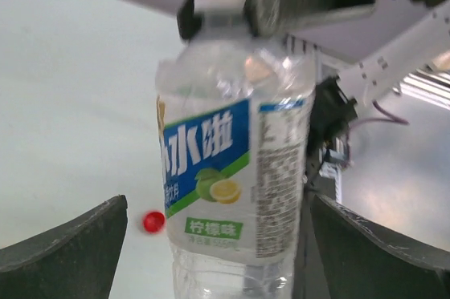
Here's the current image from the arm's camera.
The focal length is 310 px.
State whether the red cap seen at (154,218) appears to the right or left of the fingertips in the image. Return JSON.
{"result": "left"}

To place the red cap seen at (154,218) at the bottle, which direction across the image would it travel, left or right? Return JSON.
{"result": "right"}

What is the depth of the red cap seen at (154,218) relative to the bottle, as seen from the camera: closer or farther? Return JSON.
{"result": "farther"}

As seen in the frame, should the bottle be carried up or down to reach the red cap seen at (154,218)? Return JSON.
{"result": "down"}

